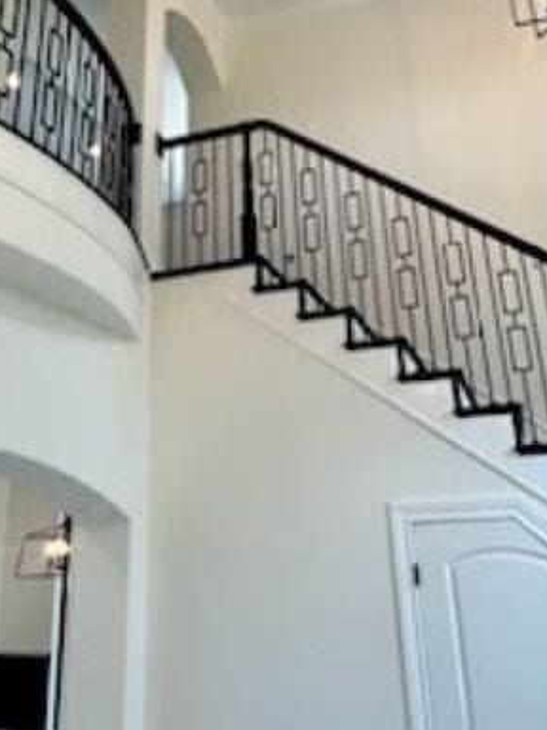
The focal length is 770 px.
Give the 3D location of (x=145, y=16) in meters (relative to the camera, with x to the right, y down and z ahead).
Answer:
(-0.96, -2.62, 5.44)

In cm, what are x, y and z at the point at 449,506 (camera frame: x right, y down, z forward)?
(92, 70, 425)

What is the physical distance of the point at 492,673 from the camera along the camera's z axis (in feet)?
13.4

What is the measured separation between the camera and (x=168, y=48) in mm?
6675

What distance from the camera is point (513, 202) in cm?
611

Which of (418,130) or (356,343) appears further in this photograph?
(418,130)

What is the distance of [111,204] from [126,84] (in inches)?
62.3

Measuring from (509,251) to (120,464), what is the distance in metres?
3.37

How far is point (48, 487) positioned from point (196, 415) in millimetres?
1017

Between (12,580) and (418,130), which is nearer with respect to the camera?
(418,130)

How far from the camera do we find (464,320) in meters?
6.01

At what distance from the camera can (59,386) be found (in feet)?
13.0

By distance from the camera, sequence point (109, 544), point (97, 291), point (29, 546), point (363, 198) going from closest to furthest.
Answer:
point (97, 291), point (109, 544), point (363, 198), point (29, 546)

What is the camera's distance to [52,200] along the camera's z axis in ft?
11.4

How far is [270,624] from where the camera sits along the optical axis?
4.43 meters

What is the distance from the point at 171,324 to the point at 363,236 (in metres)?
2.25

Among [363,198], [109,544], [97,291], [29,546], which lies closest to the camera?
[97,291]

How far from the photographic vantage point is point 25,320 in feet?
12.2

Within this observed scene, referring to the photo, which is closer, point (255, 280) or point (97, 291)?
point (97, 291)

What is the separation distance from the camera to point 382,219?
6.33 metres

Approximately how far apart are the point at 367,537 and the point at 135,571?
1318 millimetres

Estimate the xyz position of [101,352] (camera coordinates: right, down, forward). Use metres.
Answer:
(-0.96, -0.10, 4.37)

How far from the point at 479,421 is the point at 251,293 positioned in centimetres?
153
